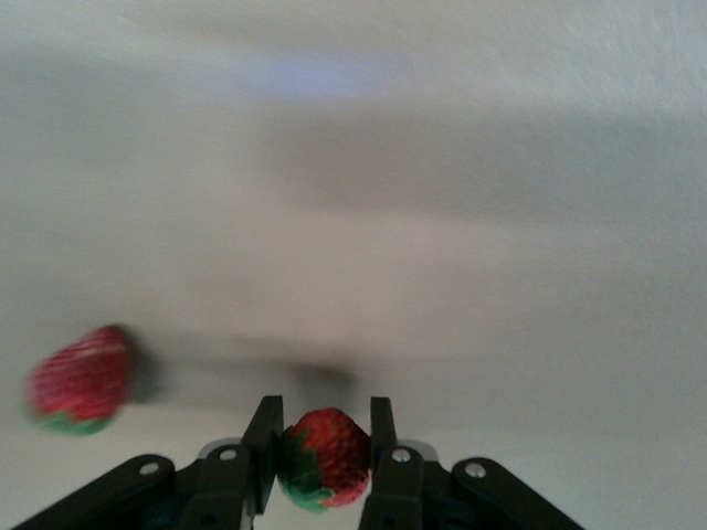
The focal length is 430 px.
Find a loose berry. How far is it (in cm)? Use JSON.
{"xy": [78, 379], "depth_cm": 14.3}
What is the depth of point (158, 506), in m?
0.10
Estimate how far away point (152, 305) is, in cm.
15.5
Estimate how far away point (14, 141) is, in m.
0.13
